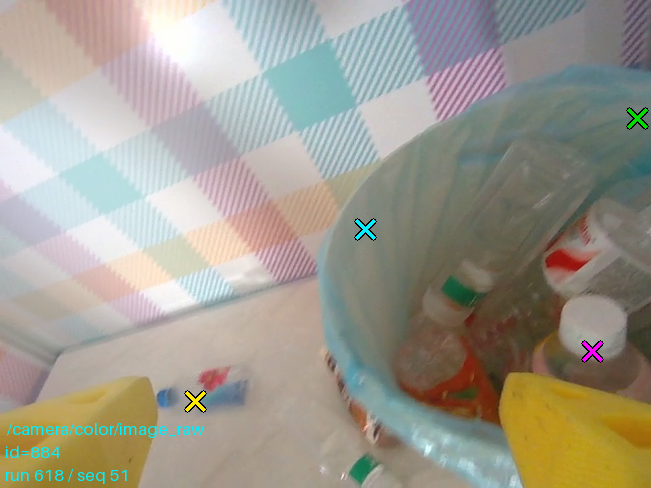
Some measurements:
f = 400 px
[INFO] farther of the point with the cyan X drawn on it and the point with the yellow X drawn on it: point with the yellow X drawn on it
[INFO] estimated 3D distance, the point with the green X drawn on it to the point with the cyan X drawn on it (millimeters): 189
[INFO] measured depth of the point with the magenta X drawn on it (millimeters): 215
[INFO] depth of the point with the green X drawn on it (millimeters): 251
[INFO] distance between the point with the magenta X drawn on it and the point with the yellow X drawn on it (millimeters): 580
